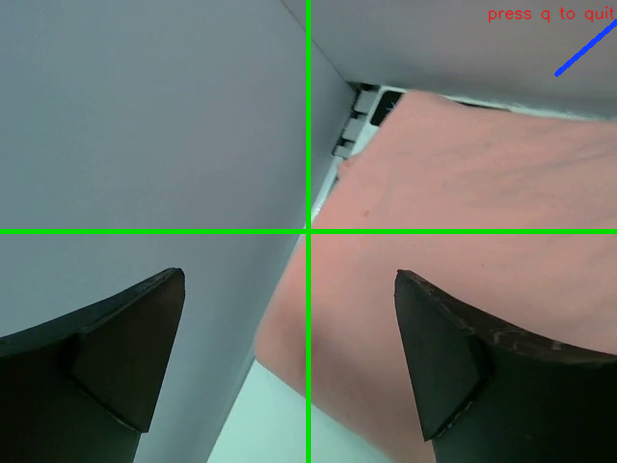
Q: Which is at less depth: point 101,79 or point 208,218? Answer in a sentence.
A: Of point 101,79 and point 208,218, the shallower in depth is point 101,79.
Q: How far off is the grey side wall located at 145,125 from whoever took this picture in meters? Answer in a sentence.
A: The distance between the lens and the grey side wall located at 145,125 is 0.242 meters.
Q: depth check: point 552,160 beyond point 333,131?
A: No.
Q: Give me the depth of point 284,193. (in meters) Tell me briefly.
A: The z-distance from the camera to point 284,193 is 0.366 meters.
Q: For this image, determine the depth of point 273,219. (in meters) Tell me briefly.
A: The range from the camera to point 273,219 is 0.367 meters.
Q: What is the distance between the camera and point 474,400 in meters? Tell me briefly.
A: Along the camera's viewing axis, point 474,400 is 0.078 meters out.
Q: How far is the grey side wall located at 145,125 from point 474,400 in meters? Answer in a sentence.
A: Measured in 3D, the distance from the grey side wall located at 145,125 to point 474,400 is 0.238 meters.
